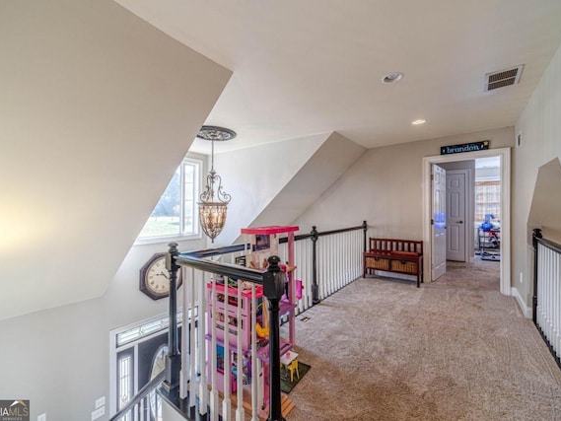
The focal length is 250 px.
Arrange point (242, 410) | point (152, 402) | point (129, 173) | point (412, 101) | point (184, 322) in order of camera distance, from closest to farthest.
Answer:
point (242, 410) → point (184, 322) → point (129, 173) → point (412, 101) → point (152, 402)

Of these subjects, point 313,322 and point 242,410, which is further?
point 313,322

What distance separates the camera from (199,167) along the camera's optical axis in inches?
210

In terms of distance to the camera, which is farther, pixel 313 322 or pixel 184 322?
pixel 313 322

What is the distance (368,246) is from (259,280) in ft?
13.4

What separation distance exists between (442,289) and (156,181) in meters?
4.25

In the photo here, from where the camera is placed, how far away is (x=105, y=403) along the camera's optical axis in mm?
3860

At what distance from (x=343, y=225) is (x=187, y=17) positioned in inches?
171

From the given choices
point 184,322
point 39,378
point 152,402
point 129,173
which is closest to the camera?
point 184,322

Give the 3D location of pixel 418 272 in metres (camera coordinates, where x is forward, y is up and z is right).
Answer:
(3.90, -0.98, 2.19)

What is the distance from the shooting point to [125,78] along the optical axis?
1638mm

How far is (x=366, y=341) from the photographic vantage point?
2.39 m

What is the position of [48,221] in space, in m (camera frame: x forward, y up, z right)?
(2.13, -0.09, -1.98)

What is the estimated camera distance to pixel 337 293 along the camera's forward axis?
12.3 ft

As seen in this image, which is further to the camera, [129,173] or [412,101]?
[412,101]

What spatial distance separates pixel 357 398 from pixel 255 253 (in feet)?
3.99

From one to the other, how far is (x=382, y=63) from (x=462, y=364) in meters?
2.51

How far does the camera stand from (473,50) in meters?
1.78

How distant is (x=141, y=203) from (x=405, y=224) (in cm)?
414

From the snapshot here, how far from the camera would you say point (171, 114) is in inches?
78.9

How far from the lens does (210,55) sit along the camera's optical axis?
1.81 metres

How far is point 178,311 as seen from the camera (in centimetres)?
454

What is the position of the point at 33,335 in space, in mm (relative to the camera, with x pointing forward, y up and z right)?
(3144, -1584, -3127)
